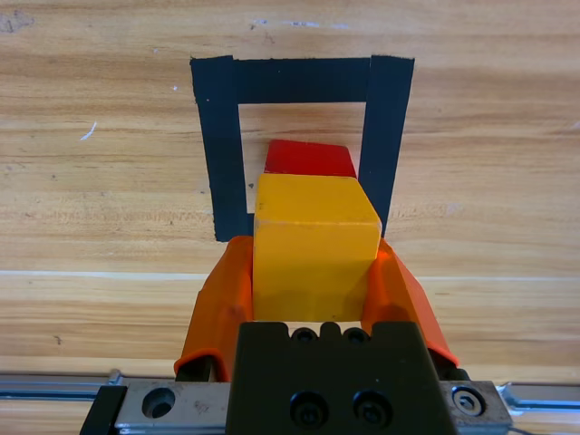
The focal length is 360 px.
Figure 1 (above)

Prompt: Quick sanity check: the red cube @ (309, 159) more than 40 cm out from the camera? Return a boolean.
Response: False

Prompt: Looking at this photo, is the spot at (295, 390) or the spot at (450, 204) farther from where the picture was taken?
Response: spot at (450, 204)

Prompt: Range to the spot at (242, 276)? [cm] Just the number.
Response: 11.6

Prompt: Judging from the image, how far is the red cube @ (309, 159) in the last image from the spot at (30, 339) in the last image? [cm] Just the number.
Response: 26.8

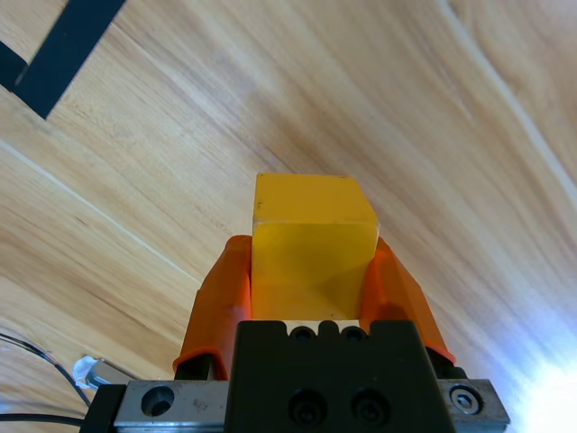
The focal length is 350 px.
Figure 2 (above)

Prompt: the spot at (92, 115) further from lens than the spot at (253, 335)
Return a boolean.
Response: True

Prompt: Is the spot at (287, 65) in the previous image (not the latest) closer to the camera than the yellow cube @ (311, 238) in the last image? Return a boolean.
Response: False

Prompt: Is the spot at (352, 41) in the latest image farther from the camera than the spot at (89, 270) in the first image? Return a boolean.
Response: False

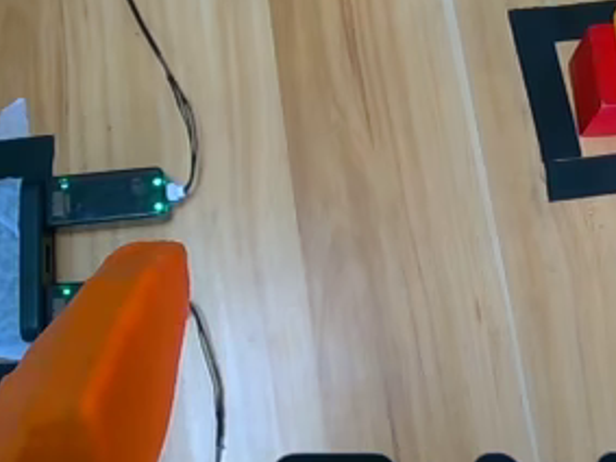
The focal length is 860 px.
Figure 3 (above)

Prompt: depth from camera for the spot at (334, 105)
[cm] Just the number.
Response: 41.5

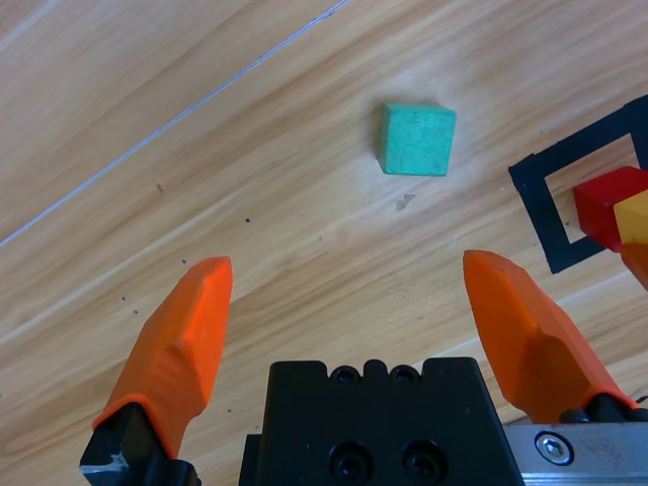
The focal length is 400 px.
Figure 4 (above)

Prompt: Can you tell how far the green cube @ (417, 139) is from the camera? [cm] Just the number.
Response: 24.4

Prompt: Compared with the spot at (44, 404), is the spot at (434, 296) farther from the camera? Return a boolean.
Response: False

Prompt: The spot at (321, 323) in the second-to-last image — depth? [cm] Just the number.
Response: 39.0

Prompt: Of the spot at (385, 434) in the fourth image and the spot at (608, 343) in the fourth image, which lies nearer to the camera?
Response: spot at (385, 434) in the fourth image

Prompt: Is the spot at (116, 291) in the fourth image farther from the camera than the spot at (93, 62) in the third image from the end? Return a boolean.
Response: True

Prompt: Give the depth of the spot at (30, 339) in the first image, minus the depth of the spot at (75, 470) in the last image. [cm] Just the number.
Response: -16.5

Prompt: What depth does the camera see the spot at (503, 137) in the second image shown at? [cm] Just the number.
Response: 20.2

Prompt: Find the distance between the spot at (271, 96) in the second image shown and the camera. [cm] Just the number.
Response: 19.0

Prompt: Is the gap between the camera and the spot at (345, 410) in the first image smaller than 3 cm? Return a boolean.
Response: False

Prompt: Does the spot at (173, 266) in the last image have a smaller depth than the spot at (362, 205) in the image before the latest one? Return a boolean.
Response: True

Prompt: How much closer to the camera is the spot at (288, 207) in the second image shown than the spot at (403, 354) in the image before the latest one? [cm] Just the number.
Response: 26.3

